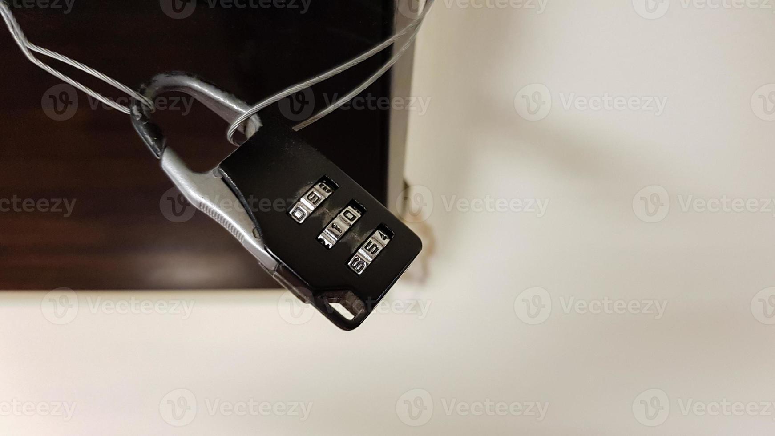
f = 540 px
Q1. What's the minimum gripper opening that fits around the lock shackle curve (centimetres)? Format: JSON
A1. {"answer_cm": 2.4}

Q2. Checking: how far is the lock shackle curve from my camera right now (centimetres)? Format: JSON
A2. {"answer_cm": 11.3}

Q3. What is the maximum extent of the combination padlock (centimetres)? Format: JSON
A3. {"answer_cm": 6.3}

